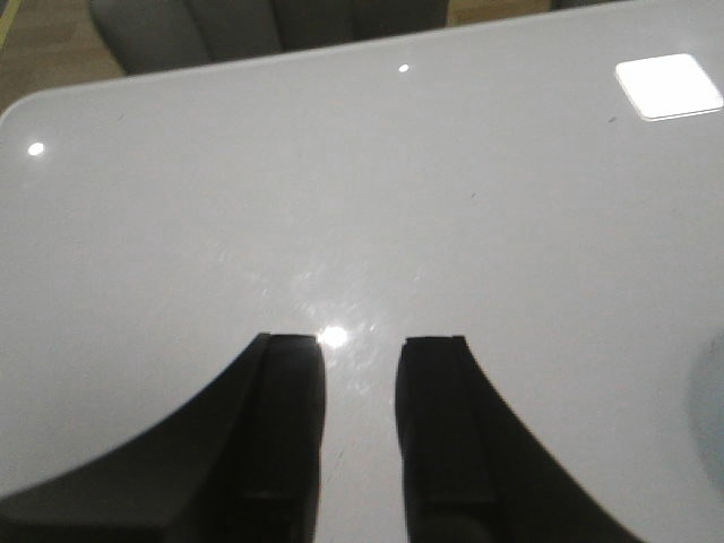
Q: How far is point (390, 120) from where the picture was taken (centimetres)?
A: 56.0 centimetres.
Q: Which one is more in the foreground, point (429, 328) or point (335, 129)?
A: Point (429, 328).
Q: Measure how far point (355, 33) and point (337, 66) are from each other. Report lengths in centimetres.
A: 26.1 centimetres.
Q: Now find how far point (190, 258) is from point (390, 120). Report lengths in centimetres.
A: 23.8 centimetres.
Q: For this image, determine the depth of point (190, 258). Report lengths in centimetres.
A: 48.1 centimetres.
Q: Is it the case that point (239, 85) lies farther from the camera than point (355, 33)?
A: Nope.
